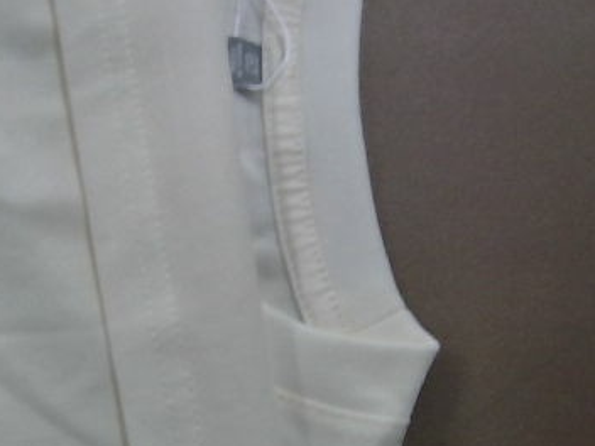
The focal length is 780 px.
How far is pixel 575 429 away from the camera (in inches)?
8.56

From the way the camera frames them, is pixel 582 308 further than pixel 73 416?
Yes

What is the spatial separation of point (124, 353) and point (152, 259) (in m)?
0.027

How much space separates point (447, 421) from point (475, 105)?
0.090 m

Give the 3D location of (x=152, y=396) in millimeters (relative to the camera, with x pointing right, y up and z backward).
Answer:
(-39, -47, -206)

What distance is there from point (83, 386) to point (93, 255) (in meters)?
0.036

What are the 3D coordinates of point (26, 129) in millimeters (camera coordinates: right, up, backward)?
(-76, 26, -216)

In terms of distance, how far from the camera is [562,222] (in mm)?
229

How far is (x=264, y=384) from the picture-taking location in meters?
0.208

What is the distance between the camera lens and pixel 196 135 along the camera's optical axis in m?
0.220

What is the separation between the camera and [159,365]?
0.679 ft

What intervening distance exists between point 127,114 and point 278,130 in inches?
1.67

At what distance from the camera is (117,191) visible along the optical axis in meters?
0.216

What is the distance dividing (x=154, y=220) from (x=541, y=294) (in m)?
0.110

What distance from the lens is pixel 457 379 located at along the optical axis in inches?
8.53

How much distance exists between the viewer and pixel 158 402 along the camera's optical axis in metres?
0.205

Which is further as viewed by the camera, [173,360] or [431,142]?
[431,142]

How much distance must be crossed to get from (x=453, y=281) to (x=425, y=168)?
0.033 metres

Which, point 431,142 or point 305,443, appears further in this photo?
point 431,142

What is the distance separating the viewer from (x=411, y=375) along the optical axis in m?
0.210

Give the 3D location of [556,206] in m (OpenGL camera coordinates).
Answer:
(0.073, 0.004, -0.230)
